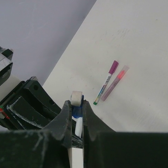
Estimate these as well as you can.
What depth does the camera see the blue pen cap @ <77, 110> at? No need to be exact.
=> Roughly 11 centimetres.
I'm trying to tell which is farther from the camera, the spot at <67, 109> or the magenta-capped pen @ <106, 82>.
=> The magenta-capped pen @ <106, 82>.
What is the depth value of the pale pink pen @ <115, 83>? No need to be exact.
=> Roughly 41 centimetres.
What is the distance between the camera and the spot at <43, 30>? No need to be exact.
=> Roughly 69 centimetres.
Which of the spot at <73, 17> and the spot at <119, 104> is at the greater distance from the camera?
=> The spot at <73, 17>.
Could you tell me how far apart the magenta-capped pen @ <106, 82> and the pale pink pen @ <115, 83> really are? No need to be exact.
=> Roughly 3 centimetres.
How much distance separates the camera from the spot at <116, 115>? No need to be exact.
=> Roughly 37 centimetres.
